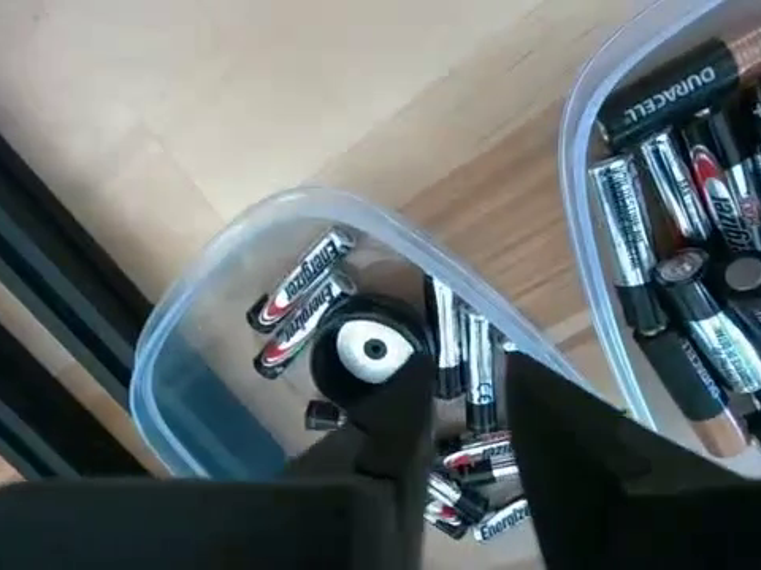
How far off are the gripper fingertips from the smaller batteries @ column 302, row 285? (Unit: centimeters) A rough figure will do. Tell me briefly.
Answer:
Approximately 8 centimeters.
